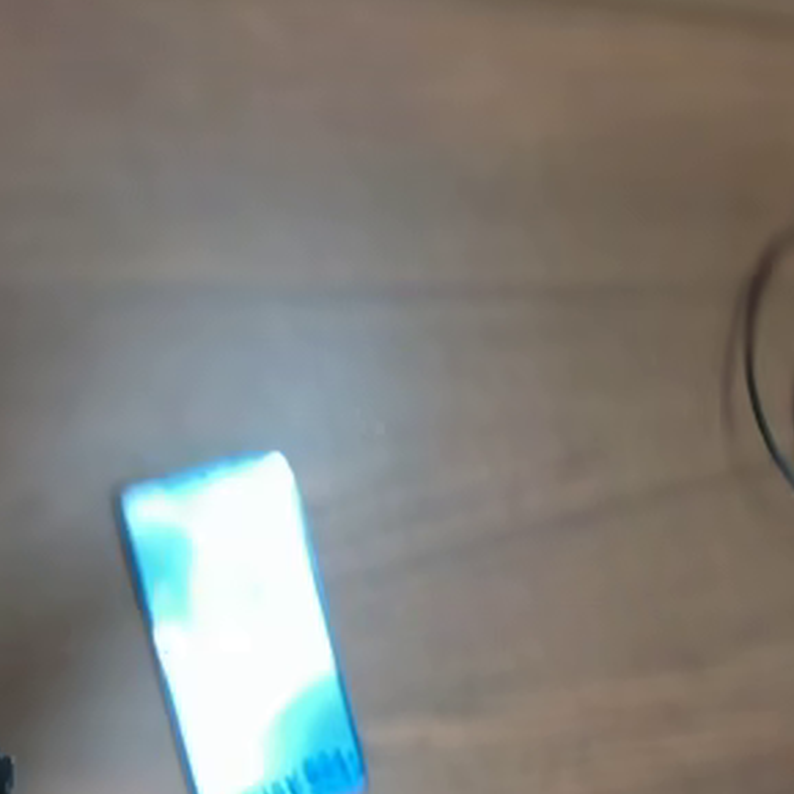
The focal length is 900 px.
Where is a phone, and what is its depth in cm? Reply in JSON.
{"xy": [223, 572], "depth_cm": 39.1}
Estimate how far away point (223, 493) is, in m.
0.394
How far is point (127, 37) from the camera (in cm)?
40.6
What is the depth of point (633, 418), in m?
0.488
